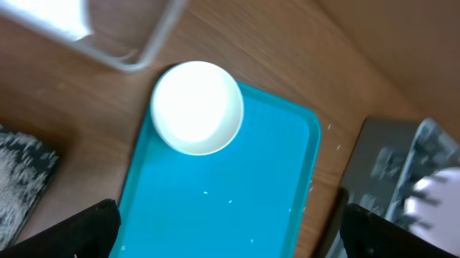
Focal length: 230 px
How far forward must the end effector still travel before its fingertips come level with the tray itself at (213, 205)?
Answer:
20.5cm.
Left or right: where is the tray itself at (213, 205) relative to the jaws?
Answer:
Left.
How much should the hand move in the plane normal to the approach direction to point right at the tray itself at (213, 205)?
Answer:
Left by 2.7cm, down by 19.6cm.
